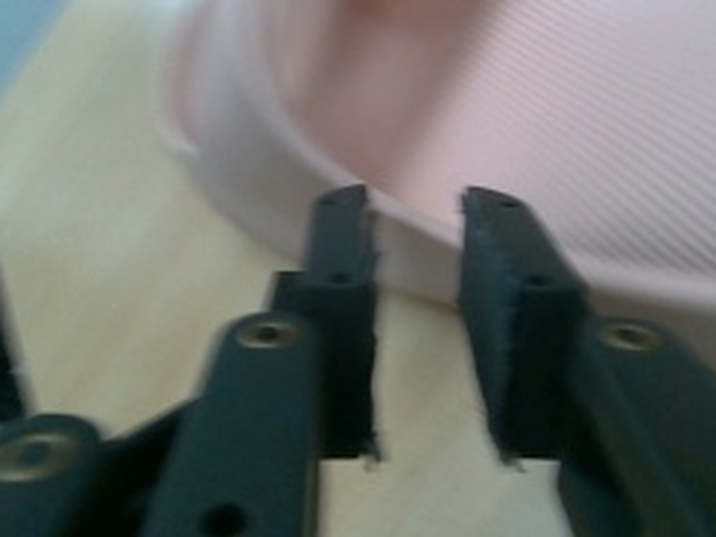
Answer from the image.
Which one's nearer, the spot at <141, 237> or the spot at <469, 118>?
Answer:
spot at <469, 118>
Seen from the camera, which is farther off, the spot at <45, 532> or the spot at <360, 53>?
Answer:
spot at <360, 53>
closer to camera: the spot at <135, 129> or the spot at <381, 518>?
Answer:
spot at <381, 518>
Please tell me the depth of the spot at <36, 445> as seen from the camera. Answer in inches.
Answer:
2.5
What's the straight distance from the spot at <469, 118> over to the spot at <135, 129>? Answer in inches.
Answer:
7.9
